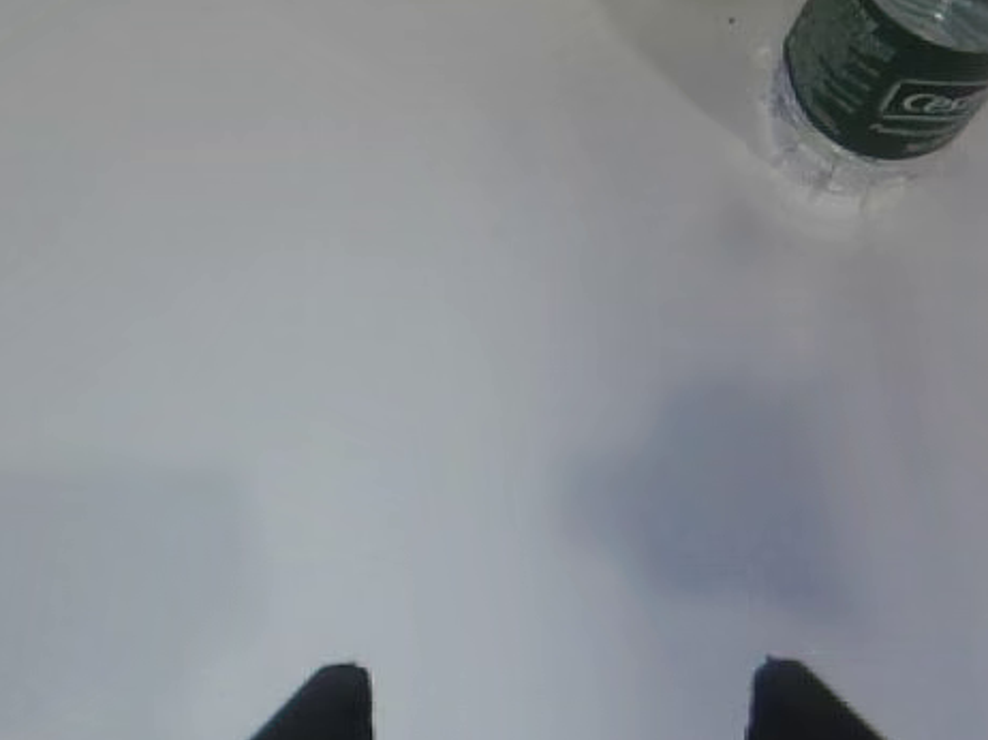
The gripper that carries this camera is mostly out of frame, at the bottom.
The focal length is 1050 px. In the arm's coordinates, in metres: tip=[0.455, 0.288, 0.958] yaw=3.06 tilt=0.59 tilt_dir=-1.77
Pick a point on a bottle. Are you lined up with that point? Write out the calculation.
Bottle: pixel (890, 67)
Going straight down, the gripper lands at: (500, 713)
Gap right in the image: about 0.095 m
Gap up in the image: about 0.164 m
Image right, in the arm's axes = (cos(yaw), sin(yaw)) = (cos(3.06), sin(3.06)) = (-0.997, 0.082)
Image up, in the arm's axes = (-sin(yaw), cos(yaw)) = (-0.082, -0.997)
Move = gap right * image right + gap up * image up = 0.095 * (-0.997, 0.082) + 0.164 * (-0.082, -0.997) = (-0.108, -0.156) m
Target = tip + move = (0.455, 0.288) + (-0.108, -0.156) = (0.347, 0.132) m
Length of the move = sqrt((-0.108)^2 + (-0.156)^2) = 0.190 m
Lined up (within 0.02 m)? 0.190 >= 0.02, so no
